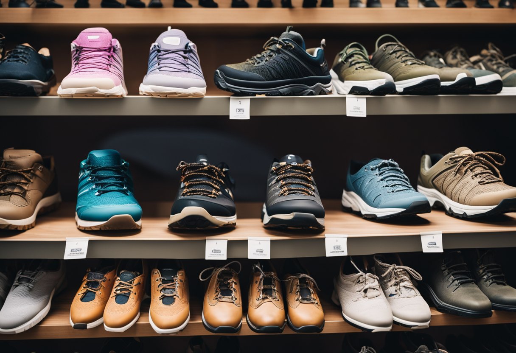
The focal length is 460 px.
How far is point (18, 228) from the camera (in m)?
0.89
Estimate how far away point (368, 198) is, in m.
0.98
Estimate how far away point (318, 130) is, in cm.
121.9
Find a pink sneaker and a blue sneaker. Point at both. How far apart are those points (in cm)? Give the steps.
Pink sneaker: pixel (95, 66), depth ≈ 91.3 cm
Blue sneaker: pixel (381, 190), depth ≈ 95.7 cm
Difference in the image plane ≈ 62.5 cm
Depth difference = 95.7 − 91.3 = 4.4 cm
Total distance = √(difference in the image plane² + depth difference²) = √(62.5² + 4.4²) = 62.7 cm
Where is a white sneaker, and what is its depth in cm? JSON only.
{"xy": [402, 292], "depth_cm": 91.7}
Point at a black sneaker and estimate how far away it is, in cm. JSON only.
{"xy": [279, 69], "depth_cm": 93.4}
